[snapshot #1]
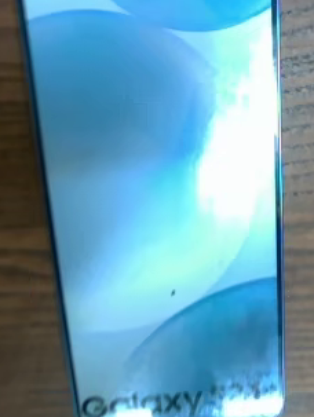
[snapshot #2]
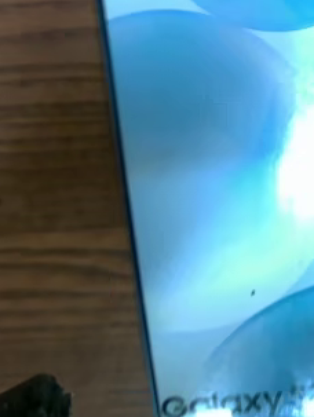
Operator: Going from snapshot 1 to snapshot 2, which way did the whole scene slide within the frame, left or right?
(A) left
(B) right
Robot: B
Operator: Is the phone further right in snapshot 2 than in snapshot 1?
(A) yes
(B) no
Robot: A
